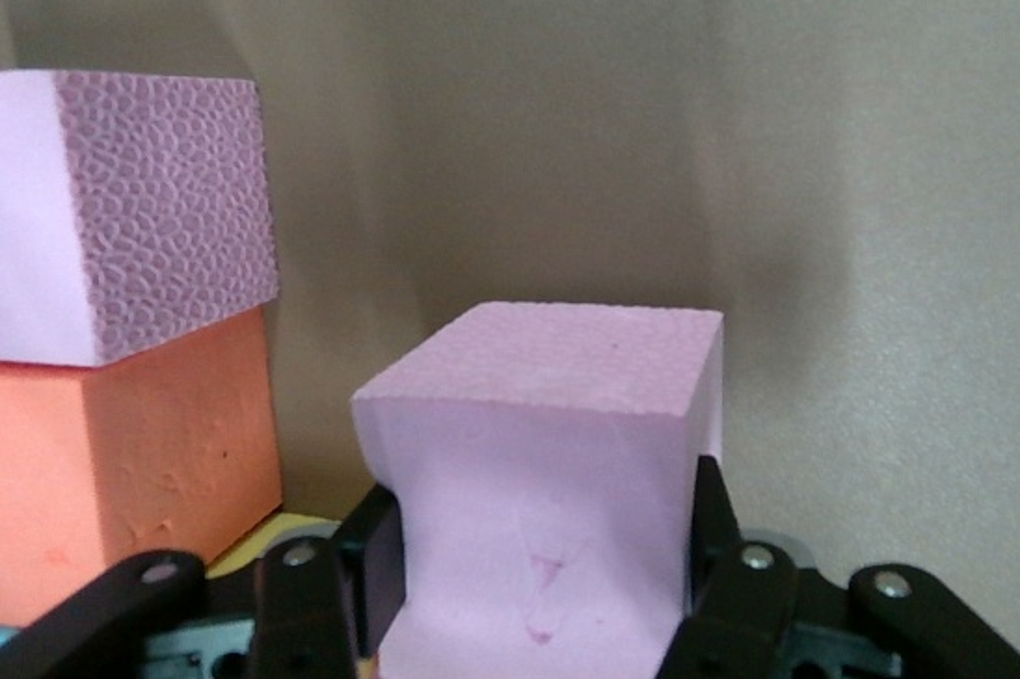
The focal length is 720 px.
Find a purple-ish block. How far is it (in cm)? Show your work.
Location: (138, 205)
Opposite edges: (139, 75), (139, 352)
Size in the image = 352 - 75 = 277 px
Real size: about 6.0 cm
Distance from the camera = focal length * real size / size in the image = 720 * 6.0 / 277 = 15.6 cm
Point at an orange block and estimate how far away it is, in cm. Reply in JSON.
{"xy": [131, 464], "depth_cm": 15.8}
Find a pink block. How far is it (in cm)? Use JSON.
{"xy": [542, 503], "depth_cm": 12.2}
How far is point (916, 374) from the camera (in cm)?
16.9
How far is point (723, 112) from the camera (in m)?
0.17
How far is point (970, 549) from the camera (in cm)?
17.4
